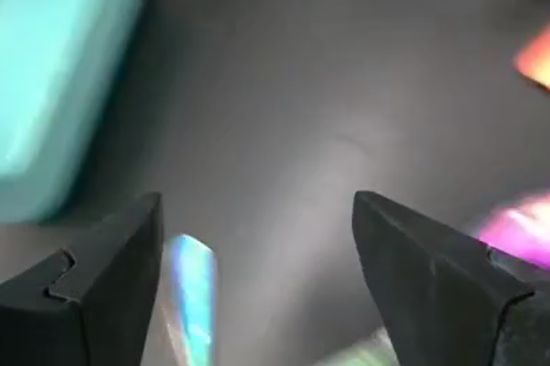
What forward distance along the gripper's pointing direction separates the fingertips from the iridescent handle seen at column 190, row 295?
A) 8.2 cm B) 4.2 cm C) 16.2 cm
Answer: A)
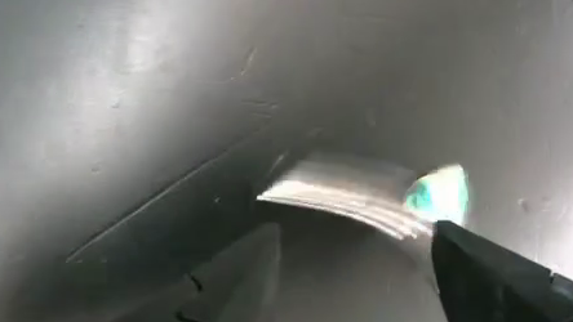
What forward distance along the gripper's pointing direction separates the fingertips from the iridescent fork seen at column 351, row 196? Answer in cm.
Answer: 1.3 cm.
